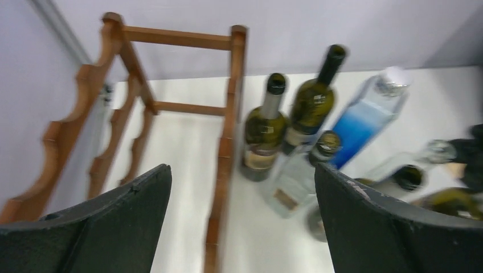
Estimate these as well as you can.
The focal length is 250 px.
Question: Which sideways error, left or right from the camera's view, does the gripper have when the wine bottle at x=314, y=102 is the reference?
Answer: left

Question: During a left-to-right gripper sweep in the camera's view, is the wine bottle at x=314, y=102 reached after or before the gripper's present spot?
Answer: after

